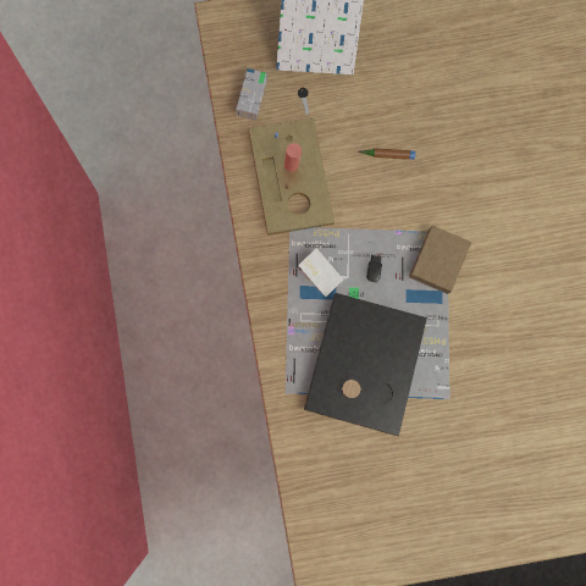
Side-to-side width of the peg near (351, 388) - 3cm
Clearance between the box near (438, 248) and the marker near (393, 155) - 12cm
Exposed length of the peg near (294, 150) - 6cm
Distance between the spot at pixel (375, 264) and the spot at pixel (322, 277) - 9cm
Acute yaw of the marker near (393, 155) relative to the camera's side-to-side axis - 3 deg
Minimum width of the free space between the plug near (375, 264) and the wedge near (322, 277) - 4cm
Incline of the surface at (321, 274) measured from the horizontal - 23 deg
